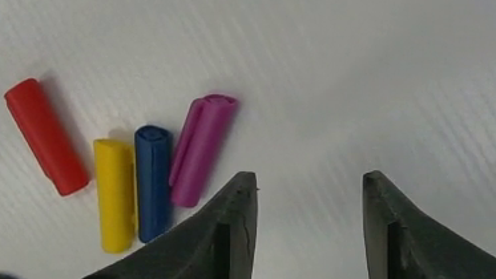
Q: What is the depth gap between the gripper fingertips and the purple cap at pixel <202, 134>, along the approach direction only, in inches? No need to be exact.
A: 1 in forward.
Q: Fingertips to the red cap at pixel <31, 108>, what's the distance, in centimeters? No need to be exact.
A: The red cap at pixel <31, 108> is 10 cm away.
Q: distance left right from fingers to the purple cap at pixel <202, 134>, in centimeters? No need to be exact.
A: Best guess: 4 cm left.
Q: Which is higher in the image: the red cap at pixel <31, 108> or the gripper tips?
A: The red cap at pixel <31, 108> is higher in the image.
